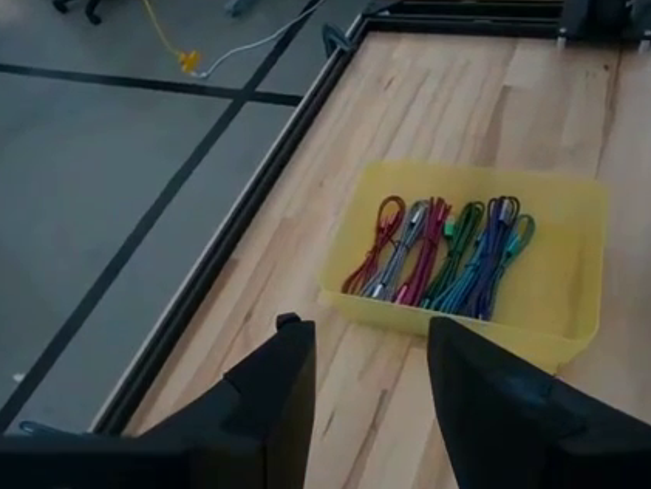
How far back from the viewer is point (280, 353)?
0.084m

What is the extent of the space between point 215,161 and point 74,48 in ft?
5.601

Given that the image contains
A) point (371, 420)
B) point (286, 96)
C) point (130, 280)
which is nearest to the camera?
point (371, 420)

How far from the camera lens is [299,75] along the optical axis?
2488 mm

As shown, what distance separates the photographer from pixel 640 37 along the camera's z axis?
2.272 ft

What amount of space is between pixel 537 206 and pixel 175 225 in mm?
1688

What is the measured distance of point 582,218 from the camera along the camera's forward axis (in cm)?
53.4

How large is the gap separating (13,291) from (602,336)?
2148 mm

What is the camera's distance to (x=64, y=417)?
1596 mm

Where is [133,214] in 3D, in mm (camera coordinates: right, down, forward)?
(-808, -126, 2124)

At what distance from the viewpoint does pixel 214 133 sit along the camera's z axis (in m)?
2.338

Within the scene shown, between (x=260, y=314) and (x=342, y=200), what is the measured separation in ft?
0.609

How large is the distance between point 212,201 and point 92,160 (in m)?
0.793

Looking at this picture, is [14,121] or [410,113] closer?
[410,113]

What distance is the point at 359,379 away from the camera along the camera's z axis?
0.499 metres

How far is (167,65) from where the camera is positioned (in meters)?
2.818

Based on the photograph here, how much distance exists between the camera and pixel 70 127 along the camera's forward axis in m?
2.638

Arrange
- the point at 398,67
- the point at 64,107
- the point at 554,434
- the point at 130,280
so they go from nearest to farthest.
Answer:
the point at 554,434 → the point at 398,67 → the point at 130,280 → the point at 64,107

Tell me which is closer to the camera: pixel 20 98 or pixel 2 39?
pixel 20 98

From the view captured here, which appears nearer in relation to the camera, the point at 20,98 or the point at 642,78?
the point at 642,78

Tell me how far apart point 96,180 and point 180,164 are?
0.416 metres

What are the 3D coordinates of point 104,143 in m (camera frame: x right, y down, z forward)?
(-1.088, -0.498, 2.486)

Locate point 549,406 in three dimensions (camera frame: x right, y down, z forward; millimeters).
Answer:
(30, 22, 66)
